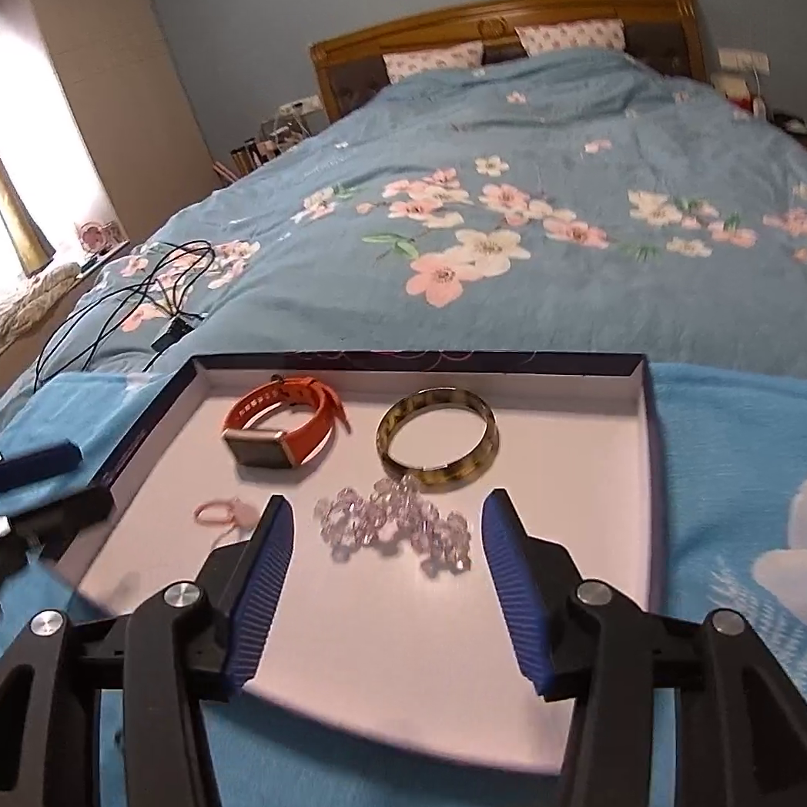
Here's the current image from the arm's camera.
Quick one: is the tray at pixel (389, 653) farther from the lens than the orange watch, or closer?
closer

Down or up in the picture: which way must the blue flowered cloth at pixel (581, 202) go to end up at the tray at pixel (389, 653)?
down

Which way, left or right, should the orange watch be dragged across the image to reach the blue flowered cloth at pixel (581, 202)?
right

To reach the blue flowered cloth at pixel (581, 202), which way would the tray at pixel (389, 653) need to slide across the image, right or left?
right

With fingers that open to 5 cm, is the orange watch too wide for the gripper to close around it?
yes

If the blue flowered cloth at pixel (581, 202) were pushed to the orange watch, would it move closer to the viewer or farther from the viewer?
closer

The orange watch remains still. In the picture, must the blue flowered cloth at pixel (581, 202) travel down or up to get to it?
down

